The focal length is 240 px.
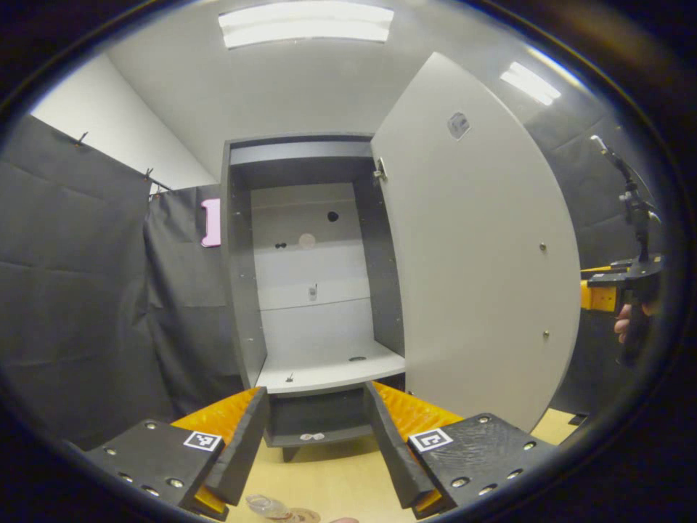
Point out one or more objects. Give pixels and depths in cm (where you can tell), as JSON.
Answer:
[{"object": "bottle", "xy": [265, 505]}, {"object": "cabinet", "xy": [312, 290], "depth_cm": 62.1}, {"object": "coaster", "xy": [301, 515]}]

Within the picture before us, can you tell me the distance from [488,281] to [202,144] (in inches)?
108.85

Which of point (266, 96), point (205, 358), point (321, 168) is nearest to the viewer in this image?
point (321, 168)

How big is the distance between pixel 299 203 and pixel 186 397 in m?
1.033

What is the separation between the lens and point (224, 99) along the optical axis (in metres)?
1.335

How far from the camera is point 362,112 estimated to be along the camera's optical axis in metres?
1.763

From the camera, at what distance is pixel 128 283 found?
0.633m

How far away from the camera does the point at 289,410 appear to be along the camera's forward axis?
1.429 feet

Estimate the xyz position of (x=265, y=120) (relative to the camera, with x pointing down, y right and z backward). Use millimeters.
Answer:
(-1544, -729, -1739)

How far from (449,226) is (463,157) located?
11.2cm

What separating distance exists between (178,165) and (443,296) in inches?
97.67

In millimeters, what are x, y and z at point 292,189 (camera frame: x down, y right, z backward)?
(-234, -155, -621)

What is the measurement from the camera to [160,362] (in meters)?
0.661

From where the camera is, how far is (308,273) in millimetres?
621

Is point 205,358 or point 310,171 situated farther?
point 205,358

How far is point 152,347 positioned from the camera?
0.649 meters

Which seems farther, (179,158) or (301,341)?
(179,158)

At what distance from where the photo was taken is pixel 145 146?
1.130 metres
